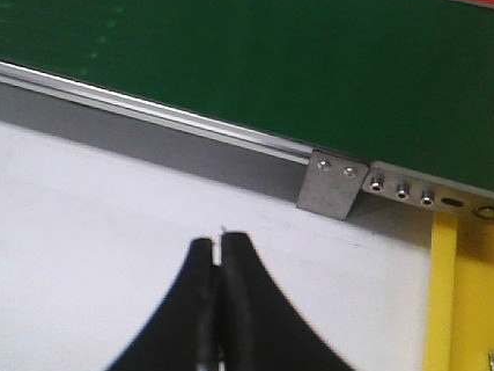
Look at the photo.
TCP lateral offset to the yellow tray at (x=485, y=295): 6.3 inches right.
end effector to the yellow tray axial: 7.7 inches.
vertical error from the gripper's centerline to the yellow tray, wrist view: 5.9 inches down.
